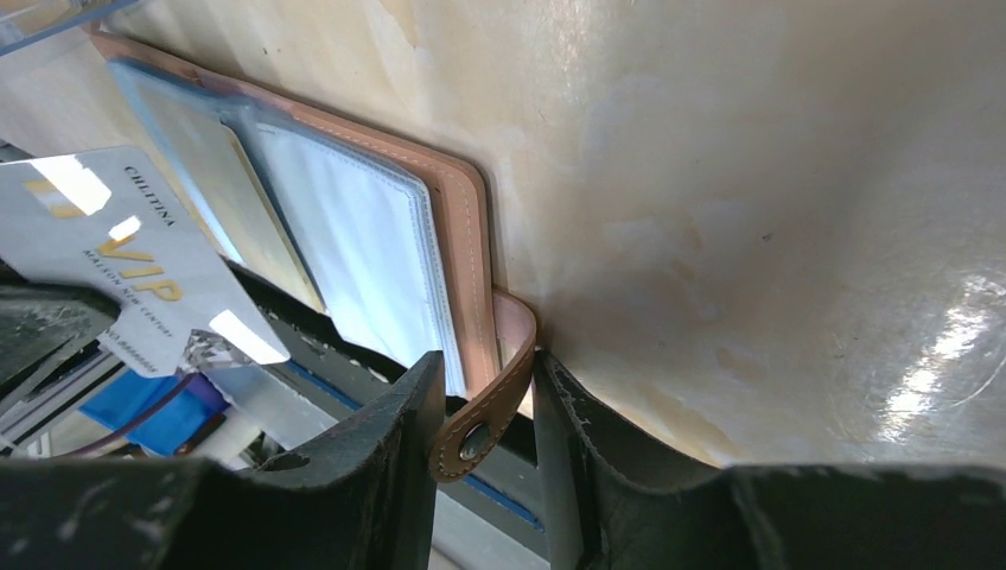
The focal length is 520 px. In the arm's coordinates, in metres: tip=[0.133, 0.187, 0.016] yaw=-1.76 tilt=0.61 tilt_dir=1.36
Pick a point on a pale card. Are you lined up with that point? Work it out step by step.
Pale card: pixel (131, 291)
Where the gripper would land if lowered straight down: (493, 354)
Offset right in the picture ≈ -0.091 m
Offset up in the picture ≈ 0.014 m
Picture right, in the arm's axes = (cos(yaw), sin(yaw)) = (cos(-1.76), sin(-1.76)) = (-0.188, -0.982)
Picture up, in the arm's axes = (-sin(yaw), cos(yaw)) = (0.982, -0.188)
Move = offset right * picture right + offset up * picture up = -0.091 * (-0.188, -0.982) + 0.014 * (0.982, -0.188) = (0.031, 0.087) m
Goal = tip + move = (0.133, 0.187) + (0.031, 0.087) = (0.164, 0.274) m
Distance to move = sqrt(0.031^2 + 0.087^2) = 0.092 m
Lined up (within 0.02 m)? 0.092 >= 0.02, so no
